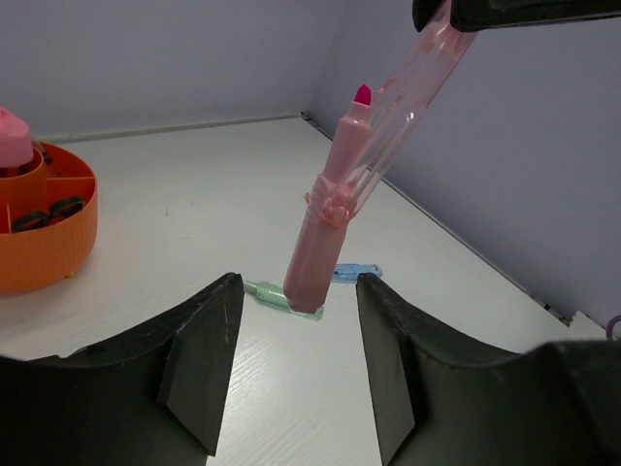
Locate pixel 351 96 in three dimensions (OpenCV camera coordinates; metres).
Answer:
(0.088, -0.325, 0.869)

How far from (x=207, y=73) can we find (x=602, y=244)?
0.75 metres

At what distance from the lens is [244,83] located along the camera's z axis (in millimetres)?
764

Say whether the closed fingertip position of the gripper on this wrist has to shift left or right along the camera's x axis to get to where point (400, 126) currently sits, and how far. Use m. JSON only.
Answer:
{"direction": "right", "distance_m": 0.034}

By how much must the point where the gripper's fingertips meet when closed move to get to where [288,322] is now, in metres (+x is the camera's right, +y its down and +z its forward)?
(-0.024, 0.085, 0.305)

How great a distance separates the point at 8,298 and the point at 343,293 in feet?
1.23

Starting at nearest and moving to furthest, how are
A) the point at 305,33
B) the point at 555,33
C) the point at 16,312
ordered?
the point at 16,312, the point at 555,33, the point at 305,33

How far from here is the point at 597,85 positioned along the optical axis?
1.875 ft

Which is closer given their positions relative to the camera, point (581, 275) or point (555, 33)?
point (555, 33)

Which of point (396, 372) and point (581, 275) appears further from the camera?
point (581, 275)

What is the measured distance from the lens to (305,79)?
87.5 centimetres

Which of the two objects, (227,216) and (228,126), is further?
(228,126)

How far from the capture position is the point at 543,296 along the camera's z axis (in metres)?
0.71

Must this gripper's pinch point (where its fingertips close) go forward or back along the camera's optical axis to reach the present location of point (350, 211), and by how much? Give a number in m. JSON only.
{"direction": "back", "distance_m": 0.023}

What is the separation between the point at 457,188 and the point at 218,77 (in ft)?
1.69

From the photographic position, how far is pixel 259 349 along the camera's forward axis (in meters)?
0.41

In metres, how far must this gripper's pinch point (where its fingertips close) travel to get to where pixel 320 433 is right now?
0.28

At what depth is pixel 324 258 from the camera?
0.436 ft

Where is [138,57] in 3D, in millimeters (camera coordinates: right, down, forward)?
(-274, -282, 588)

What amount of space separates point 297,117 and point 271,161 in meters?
0.24

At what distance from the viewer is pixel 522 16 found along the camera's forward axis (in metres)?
0.11

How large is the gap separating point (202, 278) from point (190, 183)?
0.19 m

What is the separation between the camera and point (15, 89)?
0.51m

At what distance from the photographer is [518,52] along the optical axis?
2.059 ft

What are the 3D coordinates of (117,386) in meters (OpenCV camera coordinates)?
(-0.029, 0.022, 0.056)

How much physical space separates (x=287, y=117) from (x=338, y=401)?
681 mm

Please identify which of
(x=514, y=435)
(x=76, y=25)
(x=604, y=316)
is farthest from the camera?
(x=604, y=316)
